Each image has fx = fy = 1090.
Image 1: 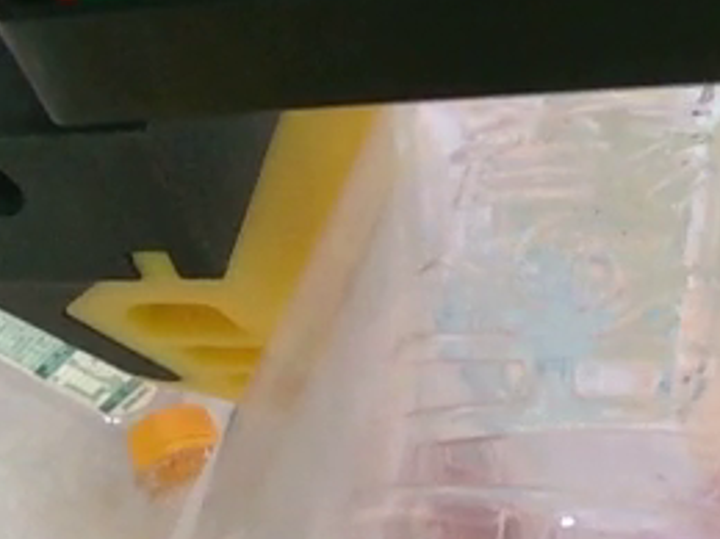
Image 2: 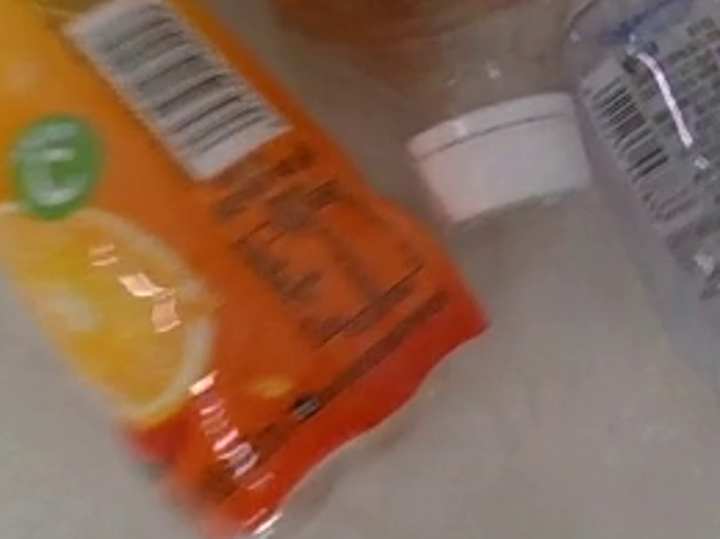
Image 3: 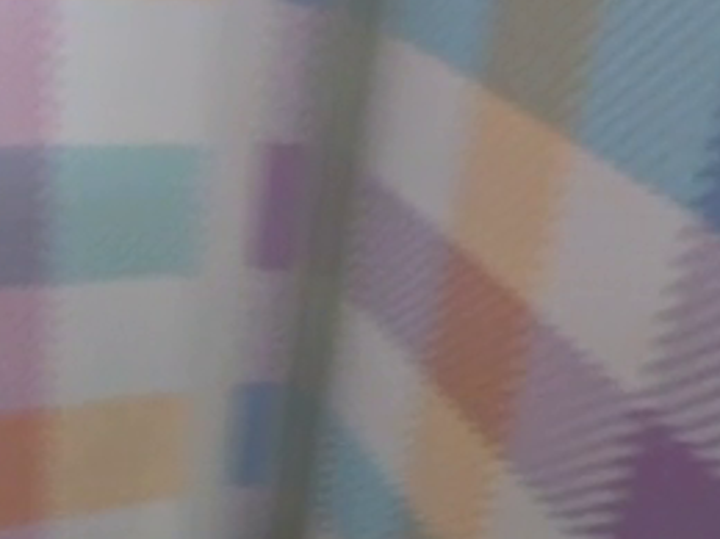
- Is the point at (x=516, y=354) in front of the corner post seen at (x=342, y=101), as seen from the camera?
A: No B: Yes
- B
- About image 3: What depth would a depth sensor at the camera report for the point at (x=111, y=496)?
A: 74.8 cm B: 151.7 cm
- A
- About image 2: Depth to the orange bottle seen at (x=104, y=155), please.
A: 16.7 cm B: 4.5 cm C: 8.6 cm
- A
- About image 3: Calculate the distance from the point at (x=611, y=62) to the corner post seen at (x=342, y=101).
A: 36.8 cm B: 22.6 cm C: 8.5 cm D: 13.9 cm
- B
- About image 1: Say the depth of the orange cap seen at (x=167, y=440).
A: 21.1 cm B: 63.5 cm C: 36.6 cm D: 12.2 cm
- C
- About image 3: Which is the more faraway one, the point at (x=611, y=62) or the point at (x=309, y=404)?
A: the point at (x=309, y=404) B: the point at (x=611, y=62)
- A
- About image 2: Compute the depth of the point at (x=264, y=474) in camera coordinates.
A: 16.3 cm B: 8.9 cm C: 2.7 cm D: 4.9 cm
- A
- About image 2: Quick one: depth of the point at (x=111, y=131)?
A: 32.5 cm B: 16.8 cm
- B
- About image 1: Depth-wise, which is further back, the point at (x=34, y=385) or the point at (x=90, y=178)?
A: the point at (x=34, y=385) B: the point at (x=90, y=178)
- A
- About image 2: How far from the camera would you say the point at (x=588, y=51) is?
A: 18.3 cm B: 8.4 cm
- A
